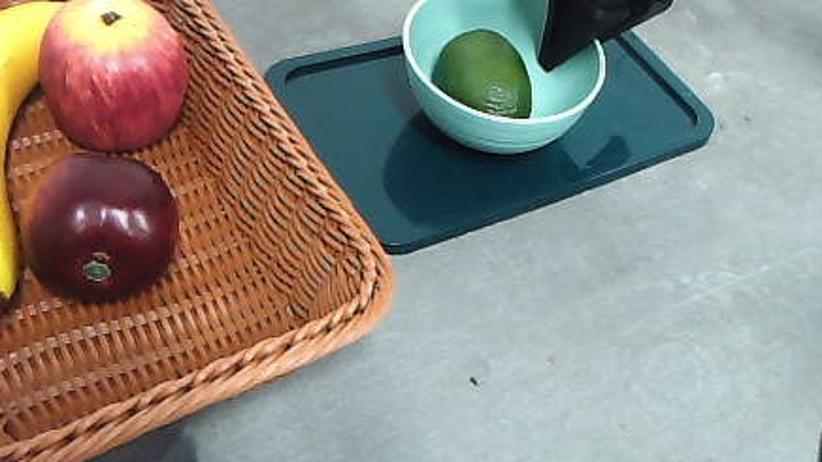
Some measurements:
the avocado broader than 0.1 meters
(A) No
(B) Yes
(A)
closer one? the avocado / the red apple near (x=114, y=63)
(A) the red apple
(B) the avocado
(A)
Let me know the depth of the dark tray.
(A) 0.492 meters
(B) 1.956 meters
(C) 0.981 meters
(D) 0.247 meters
(A)
